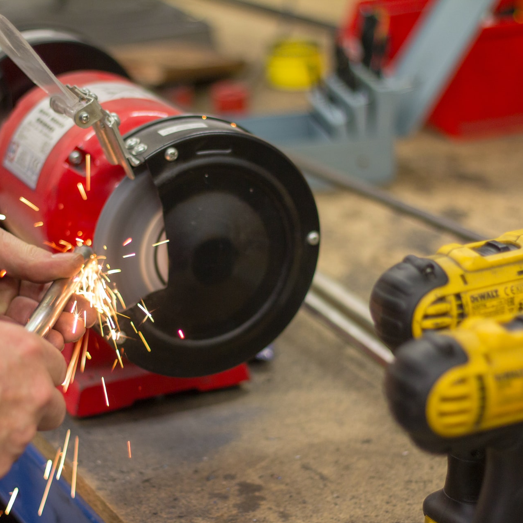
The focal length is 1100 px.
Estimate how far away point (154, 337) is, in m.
0.661
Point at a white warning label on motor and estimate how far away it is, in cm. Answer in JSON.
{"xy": [53, 129], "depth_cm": 72.9}
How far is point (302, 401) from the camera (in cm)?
75.9
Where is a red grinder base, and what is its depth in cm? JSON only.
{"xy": [131, 382], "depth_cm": 72.9}
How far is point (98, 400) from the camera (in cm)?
72.7
